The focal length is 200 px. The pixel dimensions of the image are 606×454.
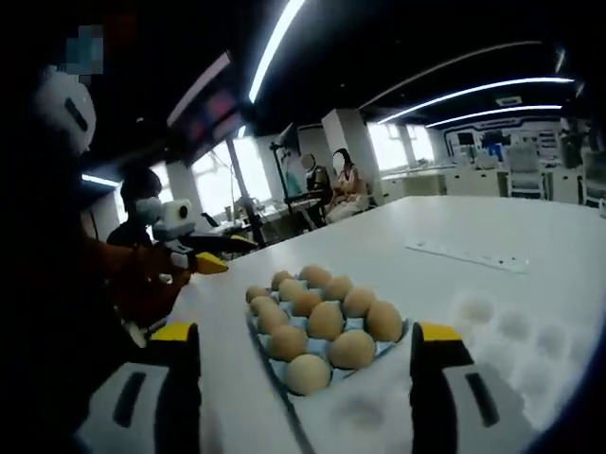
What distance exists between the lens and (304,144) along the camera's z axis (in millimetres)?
4792

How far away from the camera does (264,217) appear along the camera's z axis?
213.9cm

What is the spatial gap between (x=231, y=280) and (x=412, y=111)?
6240 mm

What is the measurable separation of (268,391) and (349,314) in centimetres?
12.7

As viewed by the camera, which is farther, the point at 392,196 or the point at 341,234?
the point at 392,196

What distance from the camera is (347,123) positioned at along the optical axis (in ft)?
12.535

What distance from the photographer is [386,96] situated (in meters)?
3.518

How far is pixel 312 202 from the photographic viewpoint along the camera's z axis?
232.3 cm

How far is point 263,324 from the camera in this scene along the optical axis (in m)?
0.220

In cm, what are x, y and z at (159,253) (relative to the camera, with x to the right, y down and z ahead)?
(-26.2, 3.6, 28.6)

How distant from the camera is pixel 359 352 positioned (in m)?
0.143

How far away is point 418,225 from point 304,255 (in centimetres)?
35.6

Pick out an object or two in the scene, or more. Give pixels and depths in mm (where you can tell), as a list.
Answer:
- egg tray [277, 367]: 159 mm
- white tray [492, 327]

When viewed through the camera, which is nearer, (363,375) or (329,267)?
(363,375)

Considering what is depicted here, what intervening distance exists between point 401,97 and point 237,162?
4.735 metres

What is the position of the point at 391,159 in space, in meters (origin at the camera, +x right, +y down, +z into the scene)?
(2.475, -2.162, 5.079)

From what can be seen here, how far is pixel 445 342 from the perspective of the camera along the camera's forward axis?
0.061m

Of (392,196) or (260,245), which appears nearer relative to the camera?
(260,245)
